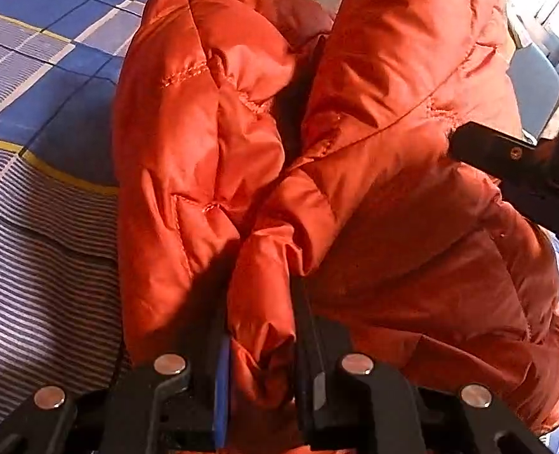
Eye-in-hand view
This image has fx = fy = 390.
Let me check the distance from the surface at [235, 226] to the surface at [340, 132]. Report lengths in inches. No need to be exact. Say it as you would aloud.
Two inches.
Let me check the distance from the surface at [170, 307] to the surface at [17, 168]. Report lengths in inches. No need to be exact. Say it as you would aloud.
Six inches.
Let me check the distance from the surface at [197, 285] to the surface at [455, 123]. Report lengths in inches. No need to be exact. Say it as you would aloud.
Five inches.
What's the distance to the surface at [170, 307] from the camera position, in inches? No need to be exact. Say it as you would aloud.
Four inches.
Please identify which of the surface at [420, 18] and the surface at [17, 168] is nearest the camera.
The surface at [420, 18].
